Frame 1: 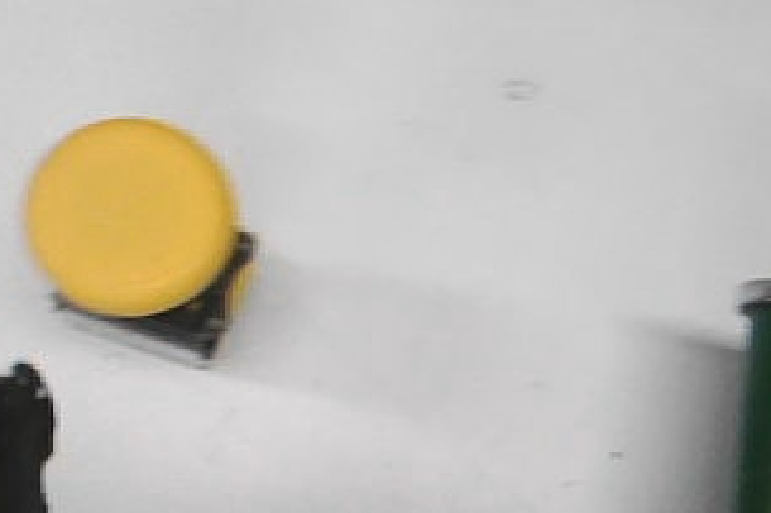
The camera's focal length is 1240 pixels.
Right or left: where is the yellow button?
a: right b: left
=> b
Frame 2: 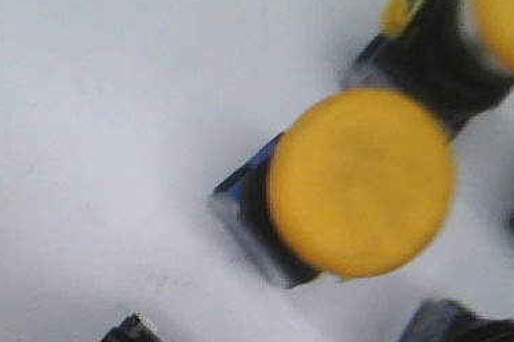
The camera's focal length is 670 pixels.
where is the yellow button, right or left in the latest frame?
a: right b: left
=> a
